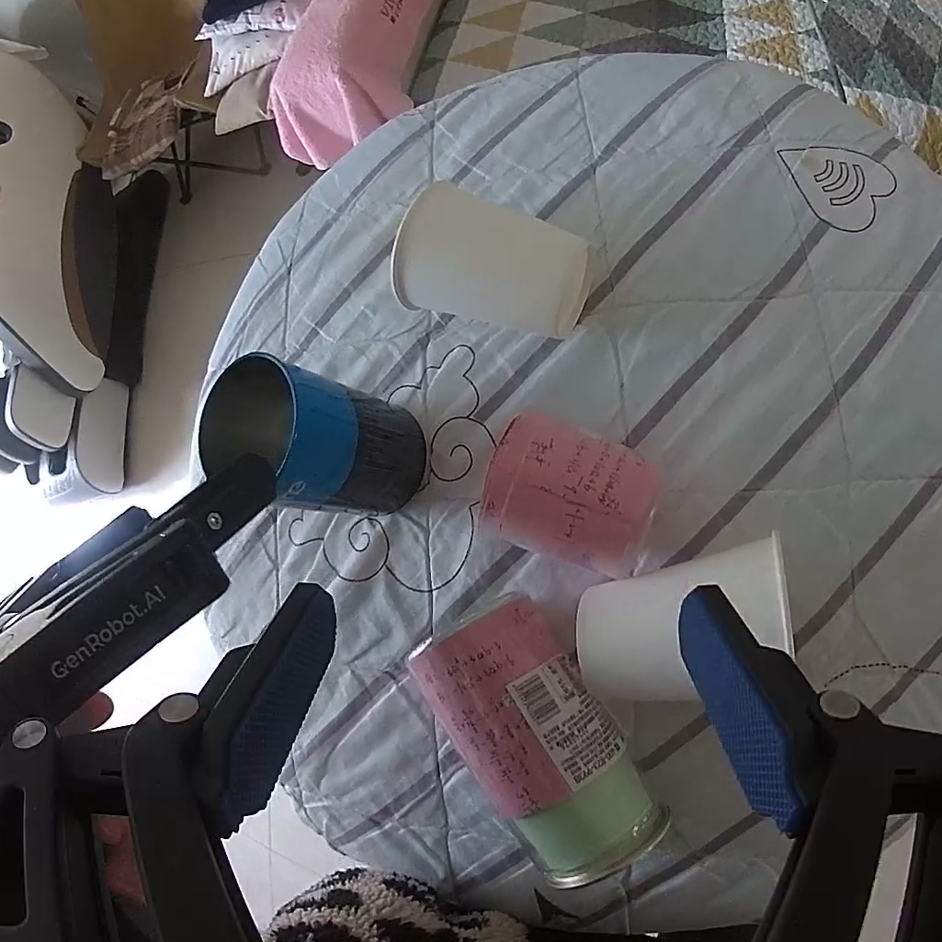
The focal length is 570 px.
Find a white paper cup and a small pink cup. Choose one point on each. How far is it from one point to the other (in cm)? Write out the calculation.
White paper cup: at (466, 256), depth ≈ 25.7 cm
Small pink cup: at (568, 493), depth ≈ 22.3 cm
Offset in the image plane ≈ 11.6 cm
Depth offset = 25.7 − 22.3 = 3.4 cm
Total distance = √(offset in the image plane² + depth offset²) = √(11.6² + 3.4²) = 12.1 cm
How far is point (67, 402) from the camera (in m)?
1.238
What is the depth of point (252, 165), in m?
1.432
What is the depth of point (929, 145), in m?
0.528
